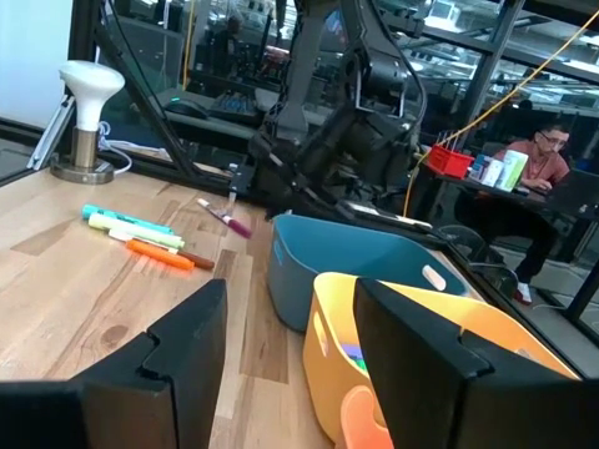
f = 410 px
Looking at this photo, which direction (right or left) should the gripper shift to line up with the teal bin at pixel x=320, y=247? right
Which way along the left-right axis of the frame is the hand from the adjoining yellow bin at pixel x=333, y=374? left
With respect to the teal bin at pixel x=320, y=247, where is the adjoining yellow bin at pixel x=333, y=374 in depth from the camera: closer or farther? closer
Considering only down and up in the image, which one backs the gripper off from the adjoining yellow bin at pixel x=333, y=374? up
